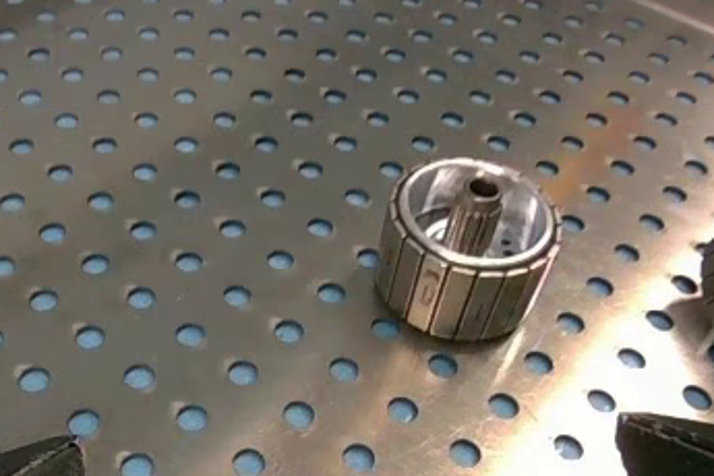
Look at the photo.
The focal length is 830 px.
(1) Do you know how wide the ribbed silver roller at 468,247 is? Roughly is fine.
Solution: About 4 cm
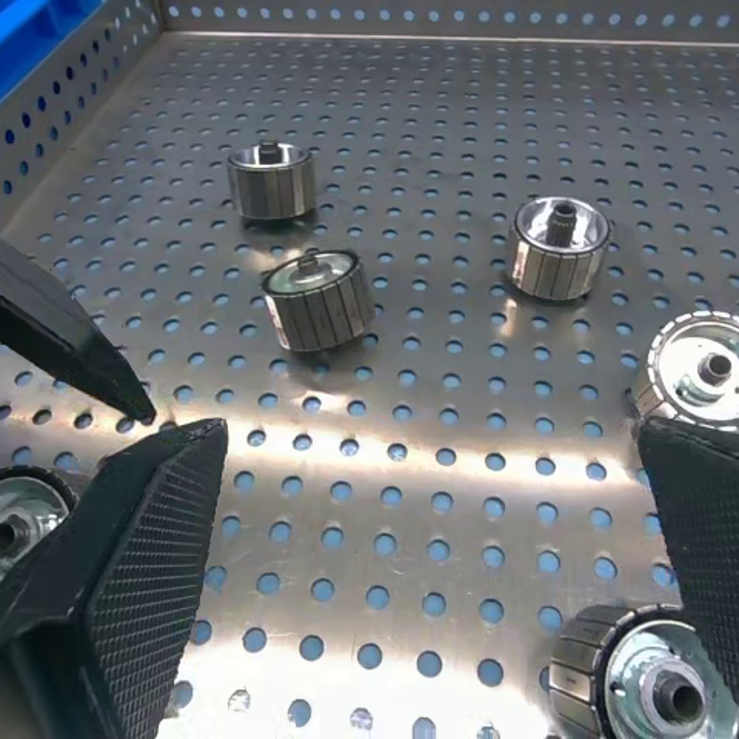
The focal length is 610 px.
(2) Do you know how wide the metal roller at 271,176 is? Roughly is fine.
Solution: About 4 cm
